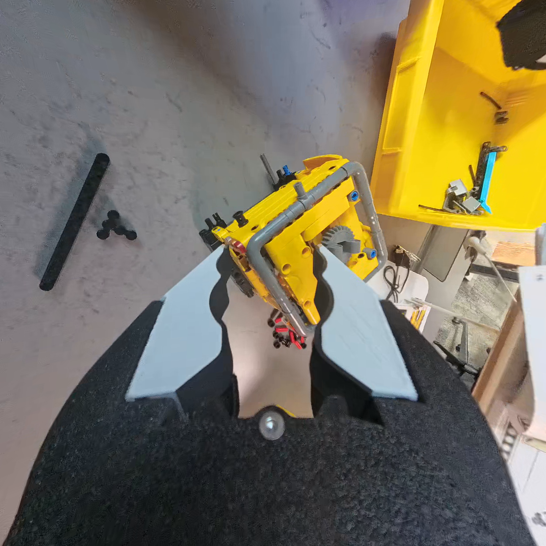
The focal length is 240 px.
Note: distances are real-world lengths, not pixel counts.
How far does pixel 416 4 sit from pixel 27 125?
32.9cm

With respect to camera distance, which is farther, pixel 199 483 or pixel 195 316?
pixel 195 316

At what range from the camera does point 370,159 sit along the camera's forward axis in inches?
11.33

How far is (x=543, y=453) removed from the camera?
8.07 inches

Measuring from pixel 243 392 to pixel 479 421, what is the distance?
26.5 cm

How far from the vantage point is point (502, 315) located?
2.61 meters

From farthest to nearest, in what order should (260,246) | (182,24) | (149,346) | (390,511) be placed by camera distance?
(182,24) > (260,246) > (149,346) > (390,511)

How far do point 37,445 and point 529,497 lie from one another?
41.5 centimetres

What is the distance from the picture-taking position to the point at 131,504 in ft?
0.14

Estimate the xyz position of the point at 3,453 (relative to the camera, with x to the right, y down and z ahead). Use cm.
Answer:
(-20.8, 13.9, 18.8)

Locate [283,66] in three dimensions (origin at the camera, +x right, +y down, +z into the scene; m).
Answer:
(0.010, -0.186, 0.212)

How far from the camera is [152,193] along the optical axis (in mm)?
191

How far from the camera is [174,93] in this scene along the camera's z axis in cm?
18.0

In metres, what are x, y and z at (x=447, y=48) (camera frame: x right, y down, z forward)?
(0.206, -0.266, 0.278)

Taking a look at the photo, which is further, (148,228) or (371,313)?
(148,228)

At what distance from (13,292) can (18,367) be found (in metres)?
0.06

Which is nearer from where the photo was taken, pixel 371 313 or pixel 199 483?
pixel 199 483

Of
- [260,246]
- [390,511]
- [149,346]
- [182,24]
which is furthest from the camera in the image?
[182,24]

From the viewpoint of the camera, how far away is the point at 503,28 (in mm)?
130

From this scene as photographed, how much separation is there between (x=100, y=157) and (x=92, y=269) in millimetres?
81

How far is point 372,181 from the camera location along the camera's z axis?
283 millimetres

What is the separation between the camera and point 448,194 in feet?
1.20

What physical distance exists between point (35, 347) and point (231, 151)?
21.7 cm
